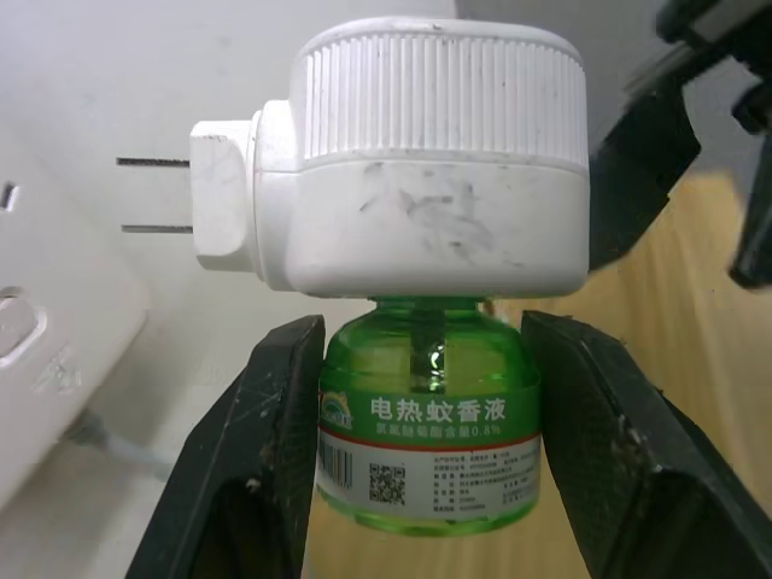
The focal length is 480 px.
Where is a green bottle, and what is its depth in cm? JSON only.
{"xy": [430, 382], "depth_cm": 7.2}
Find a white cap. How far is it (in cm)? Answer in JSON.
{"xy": [419, 165], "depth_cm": 6.9}
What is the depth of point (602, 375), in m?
0.067
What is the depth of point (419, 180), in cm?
6.8
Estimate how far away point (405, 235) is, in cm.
6.6
